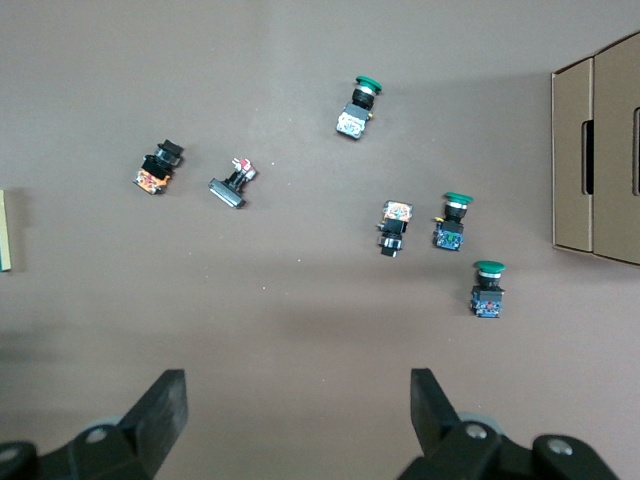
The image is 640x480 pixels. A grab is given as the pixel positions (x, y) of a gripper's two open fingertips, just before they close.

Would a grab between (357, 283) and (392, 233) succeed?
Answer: No

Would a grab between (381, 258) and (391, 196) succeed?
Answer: Yes

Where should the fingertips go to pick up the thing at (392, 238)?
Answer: [[371, 222], [409, 233]]

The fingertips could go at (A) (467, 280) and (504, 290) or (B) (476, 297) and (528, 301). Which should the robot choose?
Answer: A

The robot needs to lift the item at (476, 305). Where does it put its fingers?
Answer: [[473, 315], [497, 258]]

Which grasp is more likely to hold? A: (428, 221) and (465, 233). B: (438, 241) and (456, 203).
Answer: A

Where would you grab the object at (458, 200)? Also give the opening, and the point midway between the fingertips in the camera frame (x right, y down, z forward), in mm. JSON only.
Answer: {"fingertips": [[429, 216], [466, 224]], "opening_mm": 55, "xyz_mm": [177, -30, 548]}

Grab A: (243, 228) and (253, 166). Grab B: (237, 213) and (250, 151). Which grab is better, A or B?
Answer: B

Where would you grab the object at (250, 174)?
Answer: [[210, 197], [261, 163]]

